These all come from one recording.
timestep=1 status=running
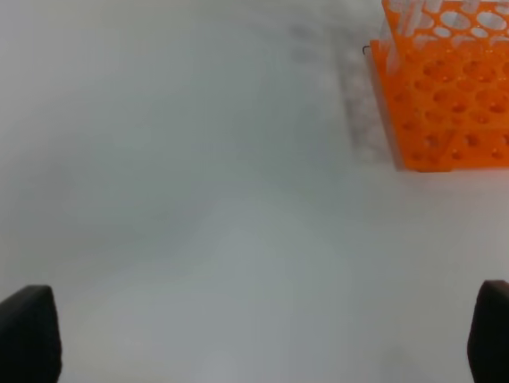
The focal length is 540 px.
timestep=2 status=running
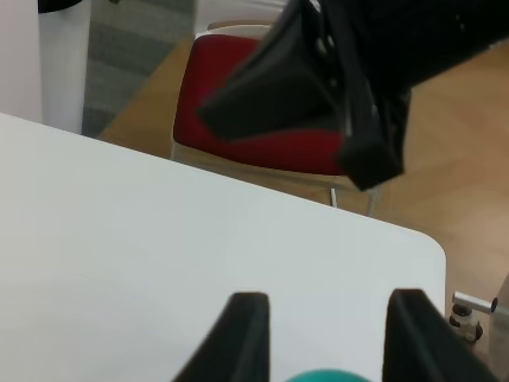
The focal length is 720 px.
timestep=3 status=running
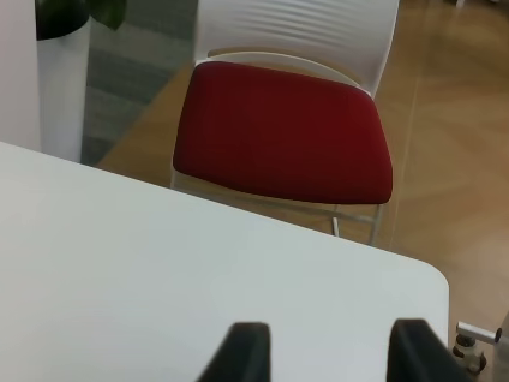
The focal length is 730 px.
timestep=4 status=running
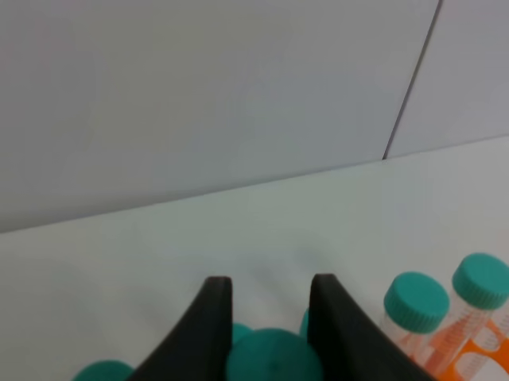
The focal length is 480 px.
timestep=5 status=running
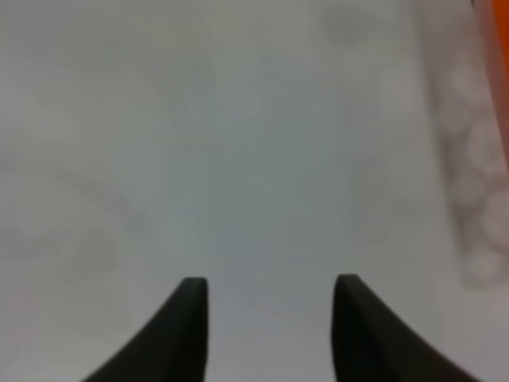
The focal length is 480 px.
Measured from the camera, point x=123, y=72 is 256 millimetres away.
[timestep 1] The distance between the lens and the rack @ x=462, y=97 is 473 millimetres.
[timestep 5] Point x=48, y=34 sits 259 millimetres from the camera.
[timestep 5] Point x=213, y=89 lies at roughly 255 millimetres from the camera.
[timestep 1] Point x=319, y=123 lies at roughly 515 millimetres from the camera.
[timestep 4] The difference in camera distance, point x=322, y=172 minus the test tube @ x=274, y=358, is 386 millimetres.
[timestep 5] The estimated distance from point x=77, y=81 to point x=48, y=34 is 30 millimetres.
